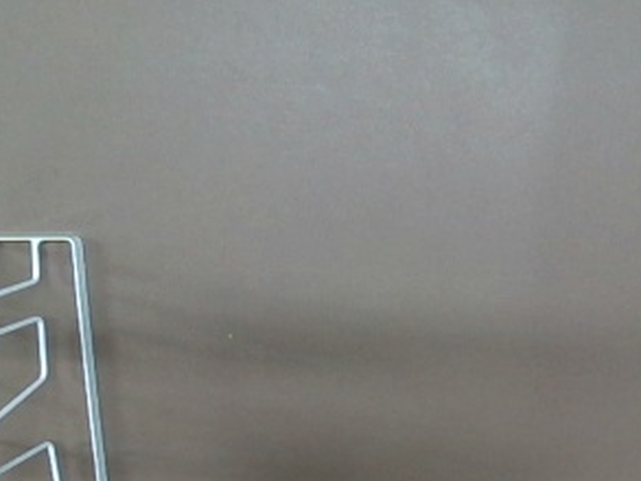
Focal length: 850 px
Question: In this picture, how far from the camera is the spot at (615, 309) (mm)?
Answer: Roughly 545 millimetres.

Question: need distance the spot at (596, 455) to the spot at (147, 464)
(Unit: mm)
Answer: Around 310 millimetres, point to point.

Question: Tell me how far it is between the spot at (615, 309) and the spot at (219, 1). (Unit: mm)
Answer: Roughly 319 millimetres in a straight line.

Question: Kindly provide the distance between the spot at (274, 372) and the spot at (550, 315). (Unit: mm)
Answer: Around 188 millimetres.

